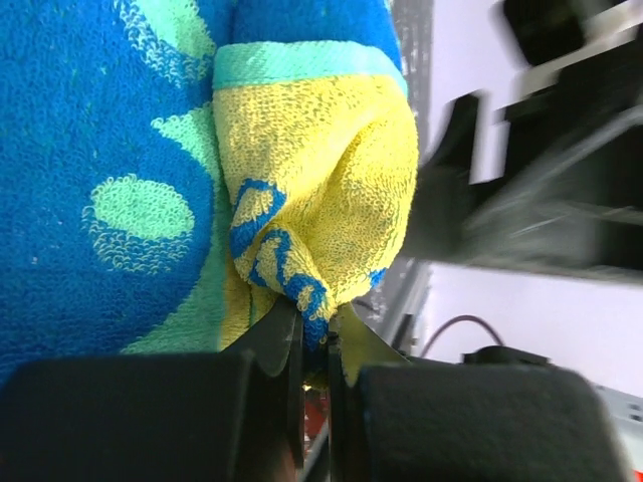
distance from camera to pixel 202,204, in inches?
4.6 in
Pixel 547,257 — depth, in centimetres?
13.2 cm
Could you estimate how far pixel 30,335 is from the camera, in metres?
0.080 m
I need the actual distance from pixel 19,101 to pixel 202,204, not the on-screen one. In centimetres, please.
5.0 cm
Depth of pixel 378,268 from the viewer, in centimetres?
11.9 cm
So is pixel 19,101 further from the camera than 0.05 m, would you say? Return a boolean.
true
